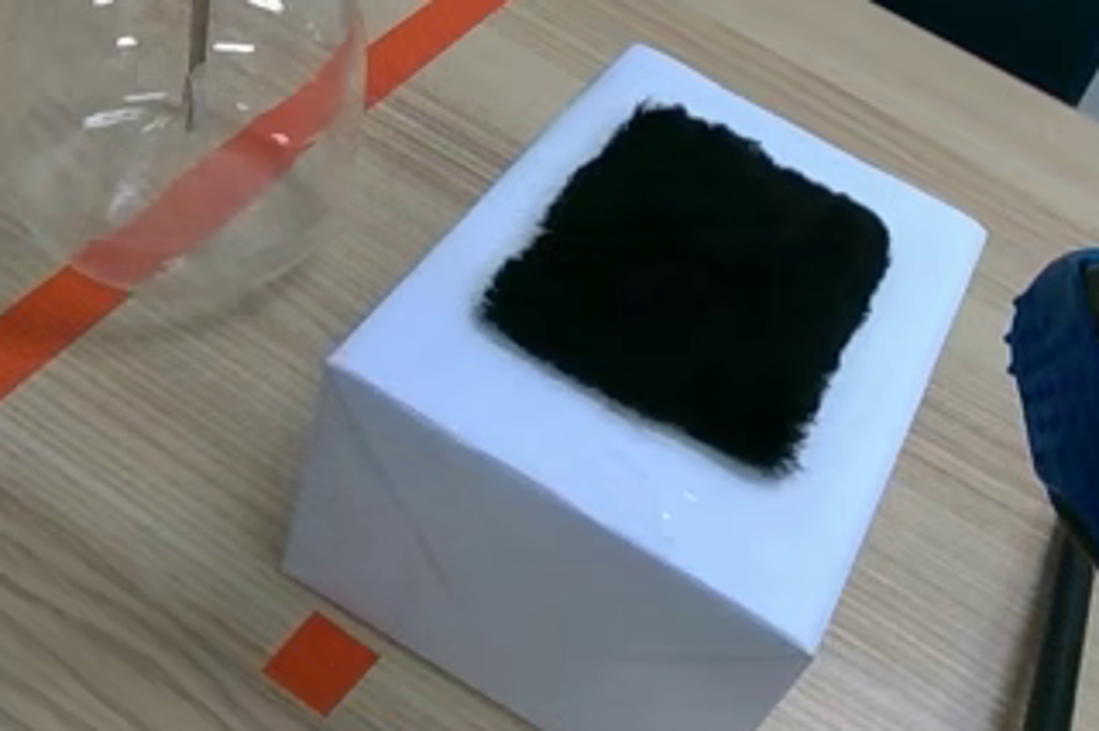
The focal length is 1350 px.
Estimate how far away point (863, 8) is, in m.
0.579
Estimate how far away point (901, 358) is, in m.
0.311
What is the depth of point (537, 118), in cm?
46.8
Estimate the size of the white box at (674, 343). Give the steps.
Real span ≈ 16.1 cm
Edges: (462, 677), (807, 135)
Span in pixels = √((807 - 462)² + (677 - 135)²) = 642 px
